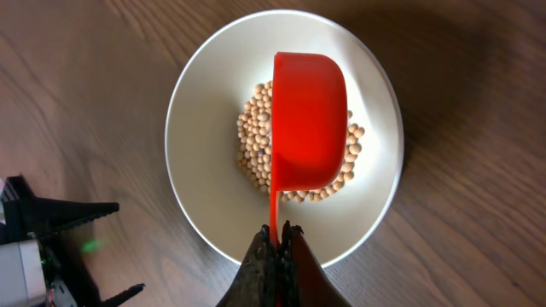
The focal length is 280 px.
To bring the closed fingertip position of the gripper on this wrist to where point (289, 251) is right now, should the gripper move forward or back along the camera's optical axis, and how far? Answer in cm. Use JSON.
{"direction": "back", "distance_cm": 1.9}

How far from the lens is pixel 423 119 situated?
0.736 feet

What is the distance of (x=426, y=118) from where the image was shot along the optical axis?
223 mm

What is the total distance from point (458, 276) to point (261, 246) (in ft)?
0.702

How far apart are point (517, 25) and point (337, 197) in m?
0.177

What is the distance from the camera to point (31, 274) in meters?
0.172

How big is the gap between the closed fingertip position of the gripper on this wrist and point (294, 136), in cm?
4.1

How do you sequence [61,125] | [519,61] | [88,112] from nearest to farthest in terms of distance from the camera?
[519,61]
[88,112]
[61,125]

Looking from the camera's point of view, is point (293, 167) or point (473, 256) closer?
point (293, 167)

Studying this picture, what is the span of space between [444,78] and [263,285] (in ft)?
0.738

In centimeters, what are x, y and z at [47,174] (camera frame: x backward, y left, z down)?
(-49.4, 40.2, 4.0)

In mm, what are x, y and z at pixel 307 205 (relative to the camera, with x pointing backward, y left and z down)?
(-230, -31, 45)

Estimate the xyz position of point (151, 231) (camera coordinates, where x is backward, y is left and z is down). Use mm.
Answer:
(-376, 162, 109)

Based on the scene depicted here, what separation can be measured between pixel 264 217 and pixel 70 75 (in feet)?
1.394

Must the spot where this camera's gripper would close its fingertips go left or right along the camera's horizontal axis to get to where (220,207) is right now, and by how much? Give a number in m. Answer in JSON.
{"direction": "left", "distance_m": 0.040}

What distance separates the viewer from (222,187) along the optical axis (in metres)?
0.239

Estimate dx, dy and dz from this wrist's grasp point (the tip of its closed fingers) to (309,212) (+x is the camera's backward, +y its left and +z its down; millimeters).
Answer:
(-130, -32, 15)

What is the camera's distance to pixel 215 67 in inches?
8.31

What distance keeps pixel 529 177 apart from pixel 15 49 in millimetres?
778

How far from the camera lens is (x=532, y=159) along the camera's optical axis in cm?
19.5

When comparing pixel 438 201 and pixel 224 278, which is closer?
pixel 438 201

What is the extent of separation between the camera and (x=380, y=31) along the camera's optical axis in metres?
0.236

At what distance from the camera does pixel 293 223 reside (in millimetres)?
226

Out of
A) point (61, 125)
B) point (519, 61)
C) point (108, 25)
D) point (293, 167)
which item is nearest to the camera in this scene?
point (293, 167)

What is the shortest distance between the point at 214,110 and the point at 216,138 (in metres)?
0.025

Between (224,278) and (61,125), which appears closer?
(224,278)

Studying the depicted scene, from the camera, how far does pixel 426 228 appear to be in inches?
8.92
